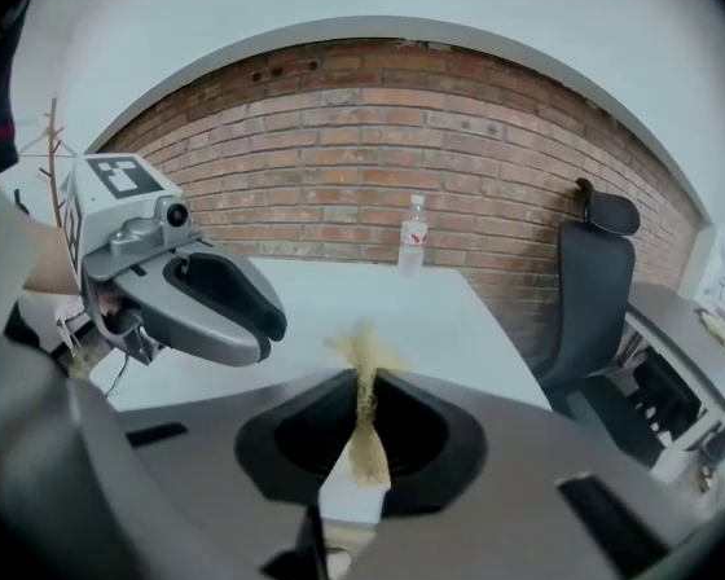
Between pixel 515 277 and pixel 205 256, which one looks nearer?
pixel 205 256

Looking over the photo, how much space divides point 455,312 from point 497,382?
7.39 inches

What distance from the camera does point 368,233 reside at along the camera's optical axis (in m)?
0.599

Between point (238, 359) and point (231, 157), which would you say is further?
point (231, 157)

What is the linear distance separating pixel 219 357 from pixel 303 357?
24.6 centimetres

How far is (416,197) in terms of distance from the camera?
18.10 inches

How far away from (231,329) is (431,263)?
2.048 ft

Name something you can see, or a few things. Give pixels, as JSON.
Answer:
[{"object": "black office chair", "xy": [597, 281]}]

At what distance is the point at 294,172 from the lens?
0.522 m

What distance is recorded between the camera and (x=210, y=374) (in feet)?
0.861

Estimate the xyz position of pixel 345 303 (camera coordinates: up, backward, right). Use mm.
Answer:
(-32, -459, -41)

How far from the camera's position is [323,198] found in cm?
55.7

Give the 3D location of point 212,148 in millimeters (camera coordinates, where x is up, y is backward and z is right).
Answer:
(490, -487, -534)

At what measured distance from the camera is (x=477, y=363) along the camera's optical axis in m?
0.296

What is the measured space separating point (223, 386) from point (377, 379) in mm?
281

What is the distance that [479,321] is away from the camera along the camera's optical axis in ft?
1.268

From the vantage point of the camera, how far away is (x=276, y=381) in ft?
0.892

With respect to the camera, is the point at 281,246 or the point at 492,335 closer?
the point at 492,335
